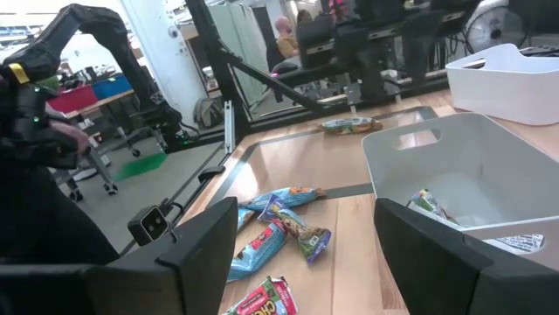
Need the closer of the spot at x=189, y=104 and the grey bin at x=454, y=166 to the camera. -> The grey bin at x=454, y=166.
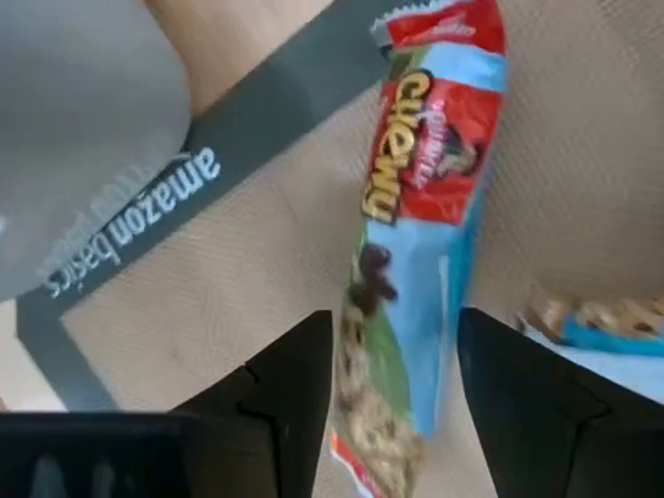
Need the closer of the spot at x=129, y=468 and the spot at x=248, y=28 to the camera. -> The spot at x=129, y=468.
